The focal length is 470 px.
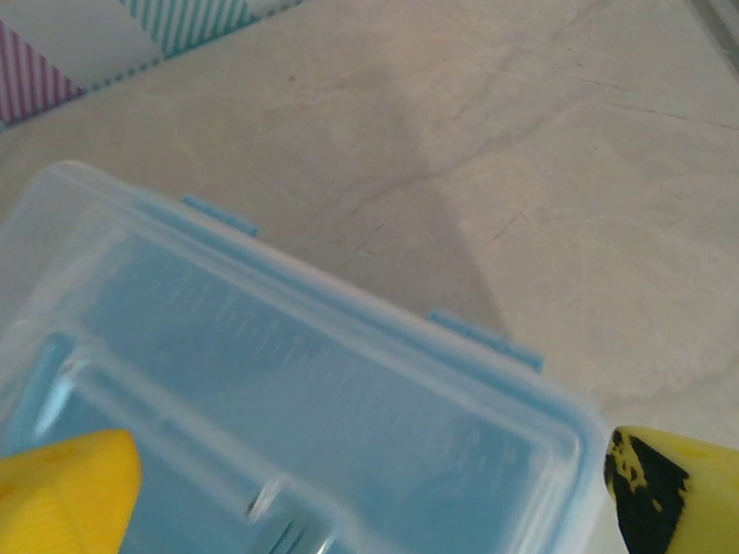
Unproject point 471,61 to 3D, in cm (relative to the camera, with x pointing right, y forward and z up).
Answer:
(6.9, 31.7, 14.5)

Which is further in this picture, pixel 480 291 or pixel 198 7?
pixel 198 7

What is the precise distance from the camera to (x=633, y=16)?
29.8 cm

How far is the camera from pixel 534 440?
0.238m

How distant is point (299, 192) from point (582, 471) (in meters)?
0.230

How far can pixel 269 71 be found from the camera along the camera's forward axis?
0.359m

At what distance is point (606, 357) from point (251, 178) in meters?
0.249

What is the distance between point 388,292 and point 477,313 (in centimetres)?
5.3

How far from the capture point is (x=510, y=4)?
12.73 inches

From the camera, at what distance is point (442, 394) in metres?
0.256

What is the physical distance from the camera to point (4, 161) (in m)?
0.406

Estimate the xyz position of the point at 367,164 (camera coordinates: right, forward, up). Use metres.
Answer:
(-0.002, 0.312, 0.075)

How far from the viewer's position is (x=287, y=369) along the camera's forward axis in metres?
0.280

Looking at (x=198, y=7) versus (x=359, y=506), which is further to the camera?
(x=198, y=7)

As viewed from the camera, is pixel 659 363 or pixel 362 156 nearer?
pixel 659 363

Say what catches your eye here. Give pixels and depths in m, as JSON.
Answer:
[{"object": "case", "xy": [286, 395], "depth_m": 0.274}]

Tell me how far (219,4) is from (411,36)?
165mm

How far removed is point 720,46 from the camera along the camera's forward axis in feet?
0.920
